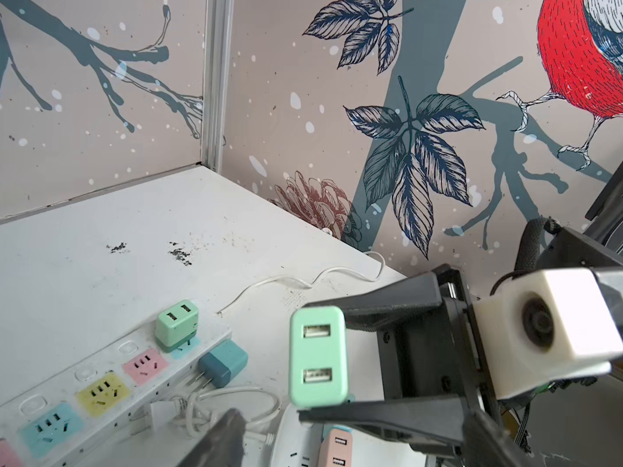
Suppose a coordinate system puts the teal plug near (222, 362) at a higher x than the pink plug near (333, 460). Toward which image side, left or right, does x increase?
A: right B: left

B

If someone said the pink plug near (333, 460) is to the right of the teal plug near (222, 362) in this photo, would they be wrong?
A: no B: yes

A

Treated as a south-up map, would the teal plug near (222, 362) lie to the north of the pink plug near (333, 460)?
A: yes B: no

B

